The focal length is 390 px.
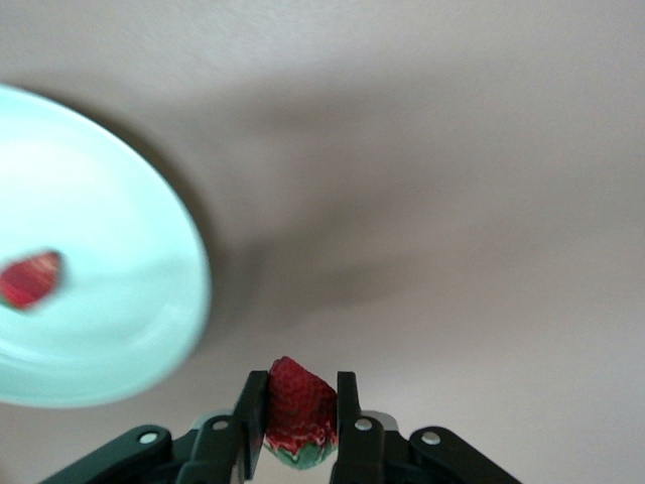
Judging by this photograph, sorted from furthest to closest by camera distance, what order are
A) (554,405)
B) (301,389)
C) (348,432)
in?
1. (554,405)
2. (301,389)
3. (348,432)

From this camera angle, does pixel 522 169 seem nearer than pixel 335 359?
Yes

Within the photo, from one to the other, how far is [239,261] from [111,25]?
0.464ft

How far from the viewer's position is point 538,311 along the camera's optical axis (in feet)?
0.942

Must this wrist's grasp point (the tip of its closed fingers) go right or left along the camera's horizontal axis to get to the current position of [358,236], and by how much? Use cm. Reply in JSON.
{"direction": "right", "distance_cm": 3.1}

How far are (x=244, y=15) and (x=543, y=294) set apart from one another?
0.264m

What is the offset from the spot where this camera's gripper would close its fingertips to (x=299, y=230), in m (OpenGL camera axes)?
(-0.006, 0.072, -0.080)

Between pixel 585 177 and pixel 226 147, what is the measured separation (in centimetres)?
22.2

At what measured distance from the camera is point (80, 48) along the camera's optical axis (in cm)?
19.3

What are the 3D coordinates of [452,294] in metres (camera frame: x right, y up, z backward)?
(0.089, -0.034, -0.274)

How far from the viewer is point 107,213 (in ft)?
0.735

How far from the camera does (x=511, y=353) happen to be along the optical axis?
0.991 feet

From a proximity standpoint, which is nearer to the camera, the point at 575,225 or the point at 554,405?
the point at 575,225

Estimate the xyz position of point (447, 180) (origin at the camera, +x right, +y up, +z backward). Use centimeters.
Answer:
(7.5, 4.0, -23.9)

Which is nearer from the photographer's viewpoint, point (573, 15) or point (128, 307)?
point (573, 15)

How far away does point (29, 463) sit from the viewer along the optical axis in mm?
309

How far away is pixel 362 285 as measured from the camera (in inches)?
10.44

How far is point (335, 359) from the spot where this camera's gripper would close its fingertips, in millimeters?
129

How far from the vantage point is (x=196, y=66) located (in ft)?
0.660

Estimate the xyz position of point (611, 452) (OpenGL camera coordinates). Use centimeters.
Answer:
(26.8, -19.3, -36.4)

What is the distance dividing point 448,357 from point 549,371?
9.0 cm

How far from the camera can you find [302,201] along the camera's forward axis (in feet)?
0.776

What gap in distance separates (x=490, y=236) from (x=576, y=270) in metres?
0.075

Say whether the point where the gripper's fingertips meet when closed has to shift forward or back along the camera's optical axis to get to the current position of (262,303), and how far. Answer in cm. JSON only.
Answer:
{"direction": "forward", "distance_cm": 10.0}

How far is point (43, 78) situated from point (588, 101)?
0.977 ft

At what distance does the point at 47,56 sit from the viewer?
0.193m

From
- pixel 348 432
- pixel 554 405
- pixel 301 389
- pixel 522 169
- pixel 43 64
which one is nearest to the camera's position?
pixel 348 432
